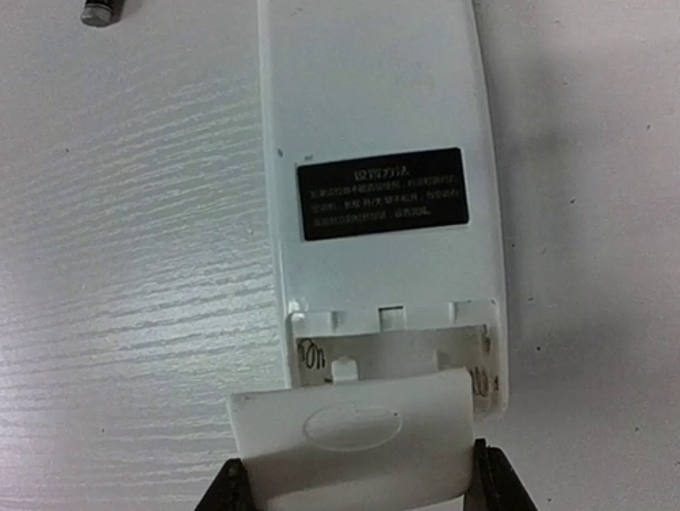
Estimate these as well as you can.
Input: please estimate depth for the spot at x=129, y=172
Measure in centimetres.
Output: about 12.9 cm
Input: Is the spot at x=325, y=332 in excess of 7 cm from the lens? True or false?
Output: true
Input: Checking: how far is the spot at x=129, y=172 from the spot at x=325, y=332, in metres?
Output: about 0.076 m
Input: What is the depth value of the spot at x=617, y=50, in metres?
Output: about 0.109 m
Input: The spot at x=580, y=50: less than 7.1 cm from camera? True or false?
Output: false
